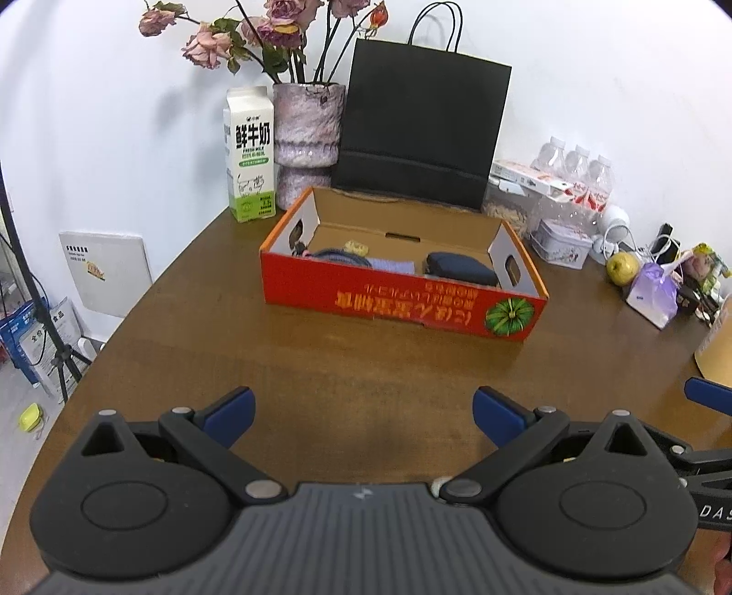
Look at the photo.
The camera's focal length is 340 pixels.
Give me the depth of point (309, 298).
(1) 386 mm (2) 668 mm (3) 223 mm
1
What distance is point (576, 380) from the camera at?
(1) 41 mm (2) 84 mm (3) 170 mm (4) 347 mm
4
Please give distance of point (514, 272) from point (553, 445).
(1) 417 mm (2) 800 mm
1
